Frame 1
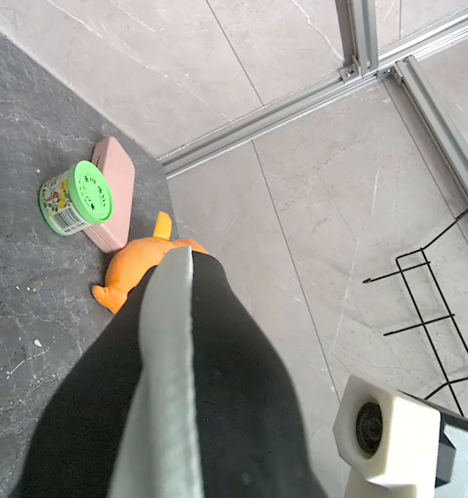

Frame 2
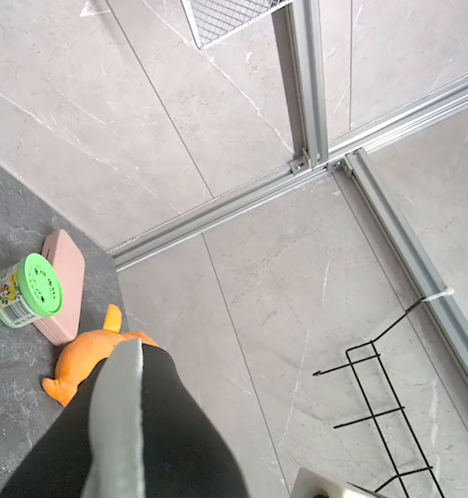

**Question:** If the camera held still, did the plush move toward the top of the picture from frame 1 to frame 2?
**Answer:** No.

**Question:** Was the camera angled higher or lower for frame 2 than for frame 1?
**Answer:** Higher.

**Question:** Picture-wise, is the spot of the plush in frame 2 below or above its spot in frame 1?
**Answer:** Below.

